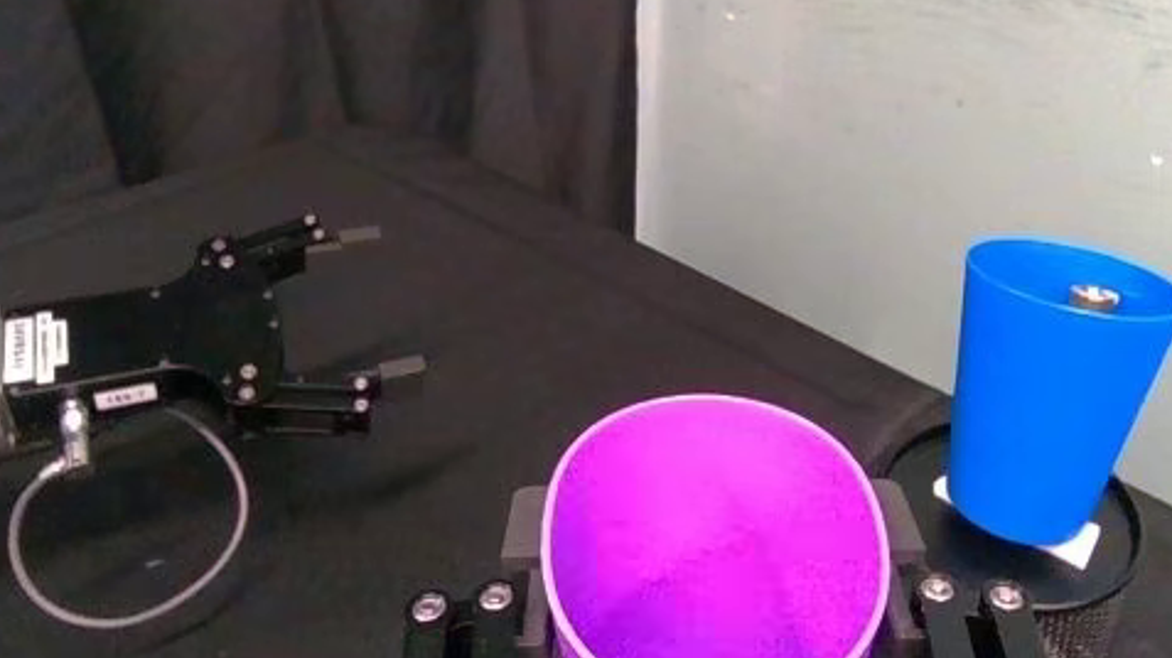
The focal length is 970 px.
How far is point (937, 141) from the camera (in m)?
0.823
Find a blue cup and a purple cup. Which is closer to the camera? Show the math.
Blue cup: pixel (1060, 371), depth ≈ 27.2 cm
Purple cup: pixel (716, 536), depth ≈ 16.8 cm
Depths: 16.8 < 27.2
Closer to the camera: purple cup
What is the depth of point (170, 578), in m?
0.419
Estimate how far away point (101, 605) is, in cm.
40.6
